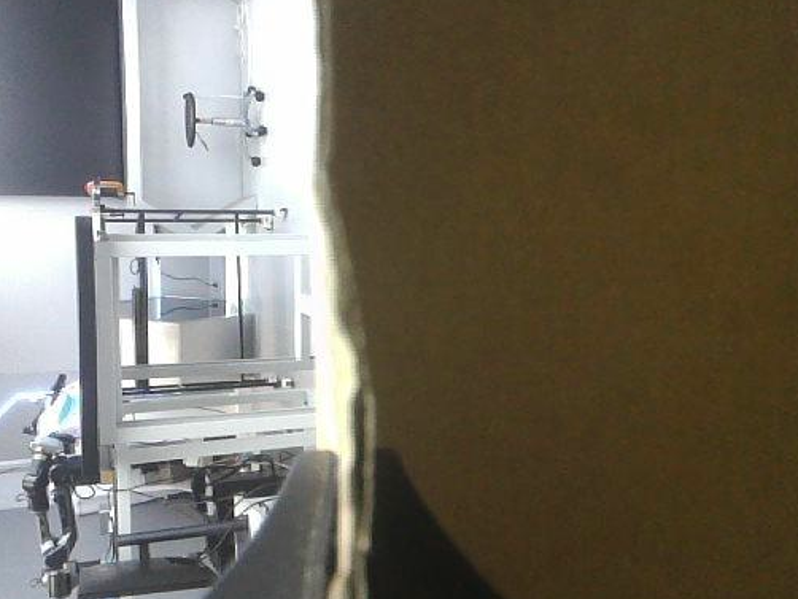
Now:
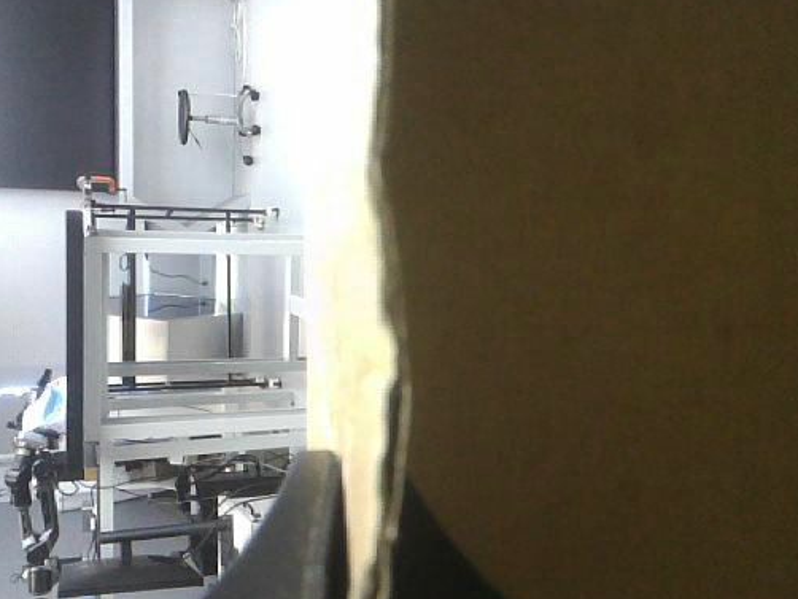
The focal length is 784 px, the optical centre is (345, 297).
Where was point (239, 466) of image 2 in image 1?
[254, 466]
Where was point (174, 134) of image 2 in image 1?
[180, 137]
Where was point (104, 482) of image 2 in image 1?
[120, 485]
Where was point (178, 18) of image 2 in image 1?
[182, 21]
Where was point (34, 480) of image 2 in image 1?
[51, 485]
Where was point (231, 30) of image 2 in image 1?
[235, 32]
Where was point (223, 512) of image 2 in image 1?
[239, 512]
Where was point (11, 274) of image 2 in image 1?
[23, 280]
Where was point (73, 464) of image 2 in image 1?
[89, 468]
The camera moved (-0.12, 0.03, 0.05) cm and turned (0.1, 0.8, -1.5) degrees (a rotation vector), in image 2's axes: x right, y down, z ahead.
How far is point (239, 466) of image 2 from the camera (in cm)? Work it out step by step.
In image 1: (254, 466)
Lens distortion: small
Without the rotation = (254, 466) rotated by (-0.1, -0.8, 1.5) degrees = (238, 465)
Shift in x = 238 − 239 = -1 px, too small to triangulate
Depth ≈ 353.9 cm
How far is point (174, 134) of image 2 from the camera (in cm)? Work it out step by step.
In image 1: (180, 137)
Lens distortion: small
Without the rotation = (180, 137) rotated by (-0.1, -0.8, 1.5) degrees = (173, 134)
Shift in x = 173 − 174 = -1 px, too small to triangulate
Depth ≈ 590.6 cm
